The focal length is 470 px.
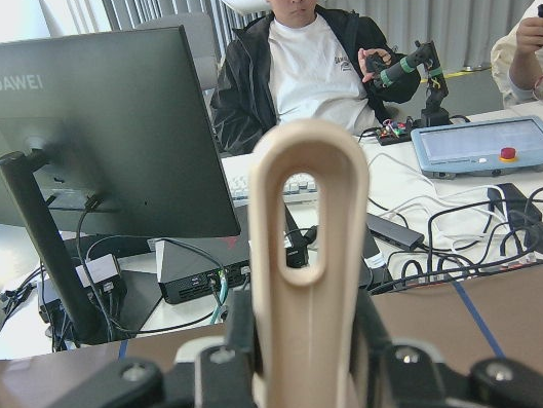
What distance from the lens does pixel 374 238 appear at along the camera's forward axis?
107.5 centimetres

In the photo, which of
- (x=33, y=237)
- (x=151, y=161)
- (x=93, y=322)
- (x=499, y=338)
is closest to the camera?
(x=499, y=338)

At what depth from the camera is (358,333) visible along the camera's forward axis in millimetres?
132

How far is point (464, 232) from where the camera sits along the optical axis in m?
1.067

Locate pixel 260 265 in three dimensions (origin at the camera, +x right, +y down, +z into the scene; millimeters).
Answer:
(-3, 17, 134)

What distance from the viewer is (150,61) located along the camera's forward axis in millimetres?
632

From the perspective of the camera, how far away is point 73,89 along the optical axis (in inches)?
27.24

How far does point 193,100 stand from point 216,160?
0.096 metres

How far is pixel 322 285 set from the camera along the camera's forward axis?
14.3 cm

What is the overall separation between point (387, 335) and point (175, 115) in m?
0.590

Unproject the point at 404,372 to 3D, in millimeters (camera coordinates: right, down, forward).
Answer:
(29, 36, 102)

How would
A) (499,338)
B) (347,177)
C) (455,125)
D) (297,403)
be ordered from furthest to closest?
(455,125), (499,338), (297,403), (347,177)

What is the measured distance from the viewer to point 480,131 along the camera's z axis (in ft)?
4.991

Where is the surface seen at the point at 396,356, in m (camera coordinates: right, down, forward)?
(0.029, 0.035, 0.109)

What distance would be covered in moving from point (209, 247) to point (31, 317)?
16.37 inches

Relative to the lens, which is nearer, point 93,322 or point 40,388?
point 40,388

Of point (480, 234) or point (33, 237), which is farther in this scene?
point (480, 234)

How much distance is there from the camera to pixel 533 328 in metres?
0.658

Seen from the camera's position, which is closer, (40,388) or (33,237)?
(40,388)

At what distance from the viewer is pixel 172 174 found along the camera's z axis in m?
0.736

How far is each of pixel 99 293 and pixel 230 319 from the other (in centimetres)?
87.2

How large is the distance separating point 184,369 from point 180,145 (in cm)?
60.9
